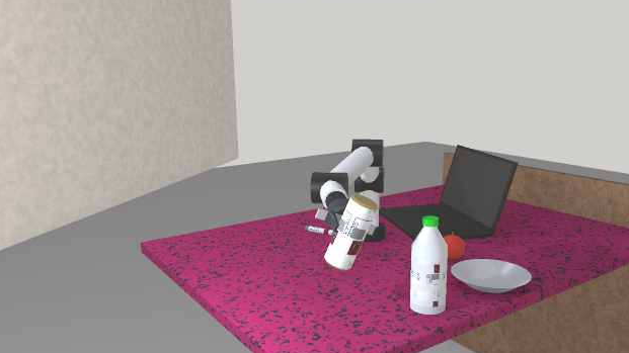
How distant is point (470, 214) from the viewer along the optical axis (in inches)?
62.67

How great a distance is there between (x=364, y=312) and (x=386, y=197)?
2.962ft

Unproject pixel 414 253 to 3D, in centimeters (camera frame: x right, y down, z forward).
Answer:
(19.0, 14.5, 102.5)

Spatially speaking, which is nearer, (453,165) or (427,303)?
(427,303)

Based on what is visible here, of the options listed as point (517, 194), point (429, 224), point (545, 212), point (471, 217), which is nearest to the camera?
point (429, 224)

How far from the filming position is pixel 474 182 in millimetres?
1611

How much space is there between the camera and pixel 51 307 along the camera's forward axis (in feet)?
8.441

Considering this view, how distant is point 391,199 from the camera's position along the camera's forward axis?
1.889m

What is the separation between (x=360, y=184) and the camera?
4.695 ft

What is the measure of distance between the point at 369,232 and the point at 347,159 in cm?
27.2

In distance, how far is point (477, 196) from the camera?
5.181 feet

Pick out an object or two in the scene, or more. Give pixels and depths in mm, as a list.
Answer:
- bottle (428, 269): 1012 mm
- plate (490, 274): 1204 mm
- laptop (463, 197): 1650 mm
- can (350, 232): 970 mm

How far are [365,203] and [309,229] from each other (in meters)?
0.606

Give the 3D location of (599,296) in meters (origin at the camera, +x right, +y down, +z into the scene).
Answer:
(0.863, 0.365, 1.623)

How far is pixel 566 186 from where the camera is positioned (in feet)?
5.487

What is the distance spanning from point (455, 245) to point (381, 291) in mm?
256

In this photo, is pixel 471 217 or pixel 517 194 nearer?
pixel 471 217

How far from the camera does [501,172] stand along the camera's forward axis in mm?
1495
